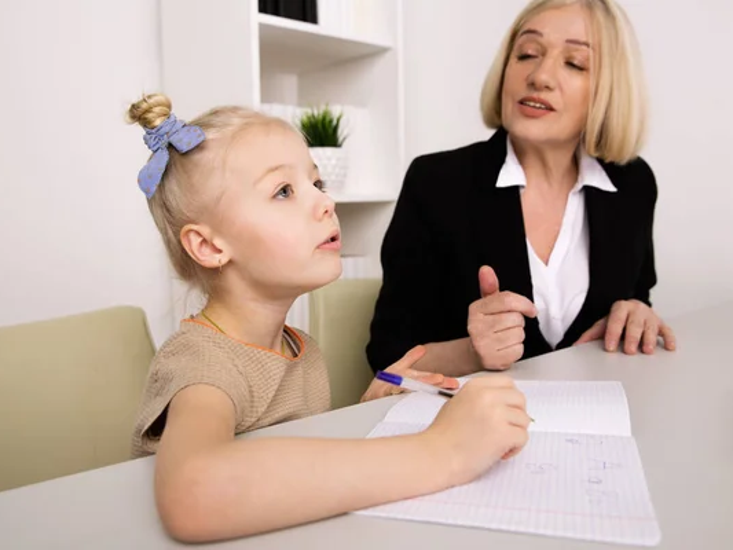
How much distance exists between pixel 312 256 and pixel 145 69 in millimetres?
1375

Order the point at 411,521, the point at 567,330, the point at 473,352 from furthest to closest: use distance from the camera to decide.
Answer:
the point at 567,330
the point at 473,352
the point at 411,521

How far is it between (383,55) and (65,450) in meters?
1.71

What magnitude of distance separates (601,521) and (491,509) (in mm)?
80

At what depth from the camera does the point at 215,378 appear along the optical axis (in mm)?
737

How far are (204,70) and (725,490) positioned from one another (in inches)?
66.5

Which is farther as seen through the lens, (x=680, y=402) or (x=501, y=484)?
(x=680, y=402)

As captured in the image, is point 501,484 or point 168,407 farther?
point 168,407

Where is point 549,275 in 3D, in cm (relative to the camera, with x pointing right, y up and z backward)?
(39, 0, -152)

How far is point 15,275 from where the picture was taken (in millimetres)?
1827

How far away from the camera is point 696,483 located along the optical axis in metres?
0.62

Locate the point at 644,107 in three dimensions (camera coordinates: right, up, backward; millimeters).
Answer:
(649, 391, -1676)

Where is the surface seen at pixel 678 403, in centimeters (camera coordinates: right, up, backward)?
(38, -16, -88)

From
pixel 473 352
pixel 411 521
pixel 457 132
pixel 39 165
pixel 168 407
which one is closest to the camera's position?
pixel 411 521

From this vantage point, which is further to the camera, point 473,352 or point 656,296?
point 656,296

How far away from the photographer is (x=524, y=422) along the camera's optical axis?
640 mm

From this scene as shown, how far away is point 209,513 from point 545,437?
365 mm

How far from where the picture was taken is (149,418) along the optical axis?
744 millimetres

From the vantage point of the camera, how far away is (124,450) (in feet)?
3.68

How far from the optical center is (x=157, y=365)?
81cm

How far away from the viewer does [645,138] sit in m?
1.72

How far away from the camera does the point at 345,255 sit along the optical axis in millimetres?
2544

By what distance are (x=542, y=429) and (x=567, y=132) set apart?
3.23 feet
